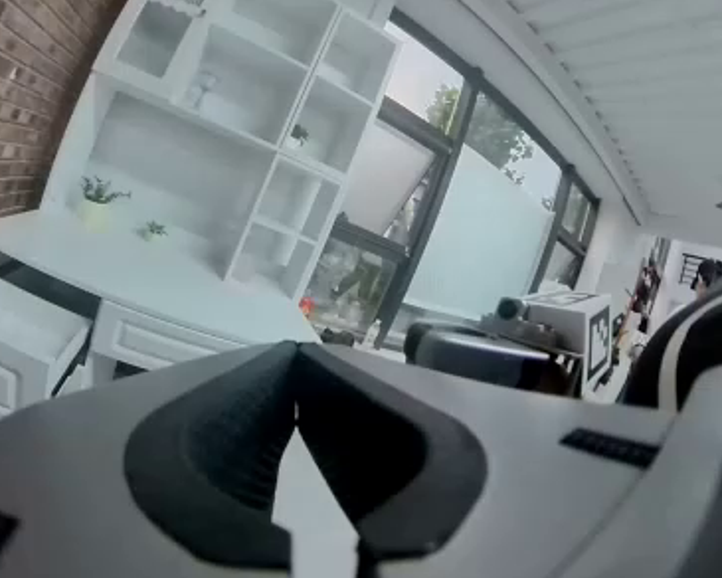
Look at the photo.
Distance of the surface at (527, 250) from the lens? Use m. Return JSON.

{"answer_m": 2.946}

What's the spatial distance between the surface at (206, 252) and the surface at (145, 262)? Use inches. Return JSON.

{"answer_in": 13.9}

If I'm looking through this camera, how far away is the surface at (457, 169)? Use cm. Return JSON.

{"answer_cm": 215.6}

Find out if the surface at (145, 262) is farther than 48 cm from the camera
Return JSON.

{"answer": true}

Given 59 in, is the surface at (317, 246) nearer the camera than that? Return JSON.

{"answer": true}

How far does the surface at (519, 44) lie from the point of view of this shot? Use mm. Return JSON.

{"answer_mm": 1595}

